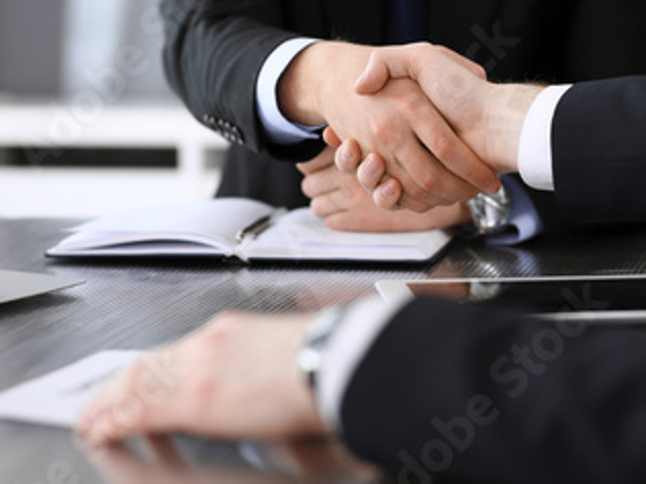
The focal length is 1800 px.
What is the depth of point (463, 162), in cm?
136.0
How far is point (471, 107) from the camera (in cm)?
137.4
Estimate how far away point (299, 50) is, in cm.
144.9
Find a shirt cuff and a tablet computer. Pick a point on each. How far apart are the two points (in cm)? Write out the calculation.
Shirt cuff: pixel (348, 354), depth ≈ 85.1 cm
Tablet computer: pixel (589, 295), depth ≈ 112.7 cm
Gap across the image ≈ 13.9 cm
Depth gap = 112.7 - 85.1 = 27.6 cm
Straight-line distance = √(gap across the image² + depth gap²) = √(13.9² + 27.6²) = 30.9 cm
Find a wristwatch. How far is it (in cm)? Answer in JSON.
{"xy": [317, 342], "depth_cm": 86.7}
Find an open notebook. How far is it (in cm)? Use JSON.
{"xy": [238, 235], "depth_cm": 133.2}
